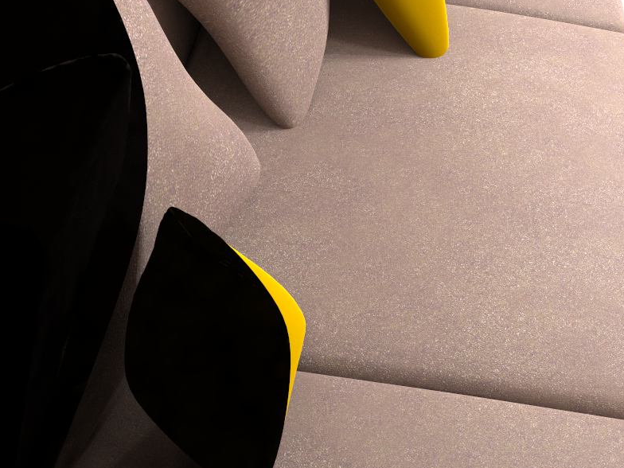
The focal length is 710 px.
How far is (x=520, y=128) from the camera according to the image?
4.38ft

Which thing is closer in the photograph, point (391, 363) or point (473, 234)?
point (391, 363)

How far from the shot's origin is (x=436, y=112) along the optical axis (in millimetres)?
1347

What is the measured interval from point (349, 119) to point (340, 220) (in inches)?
9.6

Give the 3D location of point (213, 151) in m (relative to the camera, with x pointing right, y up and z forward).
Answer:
(-0.14, 0.12, 1.02)

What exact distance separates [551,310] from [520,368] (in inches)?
4.8

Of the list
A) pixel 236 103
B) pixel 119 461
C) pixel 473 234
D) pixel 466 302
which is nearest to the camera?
pixel 119 461

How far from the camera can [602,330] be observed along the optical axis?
3.59ft

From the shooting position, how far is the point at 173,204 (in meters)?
0.93

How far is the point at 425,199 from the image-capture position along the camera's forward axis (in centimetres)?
121

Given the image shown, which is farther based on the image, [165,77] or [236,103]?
[236,103]

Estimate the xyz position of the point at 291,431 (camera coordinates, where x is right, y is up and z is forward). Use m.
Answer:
(-0.03, -0.26, 0.94)

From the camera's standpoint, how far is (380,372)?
1.04m

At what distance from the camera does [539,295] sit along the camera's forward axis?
3.67 feet

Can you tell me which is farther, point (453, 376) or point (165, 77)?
point (453, 376)

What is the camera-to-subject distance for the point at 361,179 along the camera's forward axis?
4.05 feet

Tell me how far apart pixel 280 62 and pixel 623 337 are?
0.73 metres

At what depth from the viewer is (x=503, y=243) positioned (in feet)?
3.83

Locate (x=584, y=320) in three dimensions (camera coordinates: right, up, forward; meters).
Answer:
(0.43, -0.13, 1.10)

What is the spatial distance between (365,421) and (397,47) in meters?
0.84

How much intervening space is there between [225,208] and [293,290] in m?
0.17

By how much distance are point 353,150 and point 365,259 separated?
239 mm

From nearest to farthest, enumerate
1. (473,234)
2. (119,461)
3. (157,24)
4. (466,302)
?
(119,461)
(157,24)
(466,302)
(473,234)
